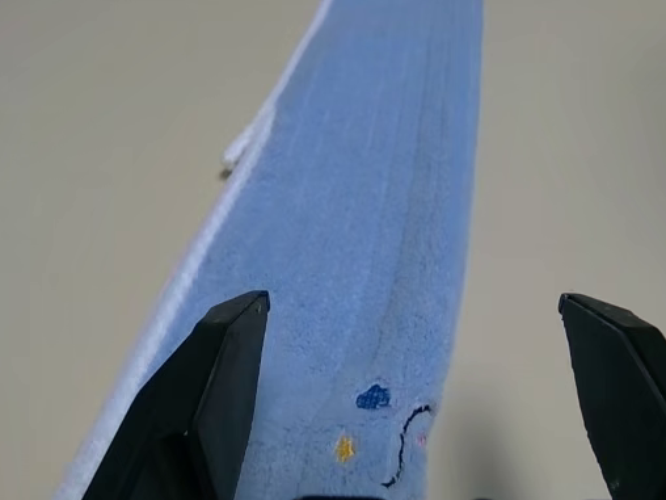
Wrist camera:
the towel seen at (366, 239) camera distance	21.3 centimeters
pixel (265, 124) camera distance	26.6 centimeters
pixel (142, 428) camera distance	7.6 centimeters
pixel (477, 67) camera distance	28.9 centimeters
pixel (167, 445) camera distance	7.5 centimeters
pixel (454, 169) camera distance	23.9 centimeters
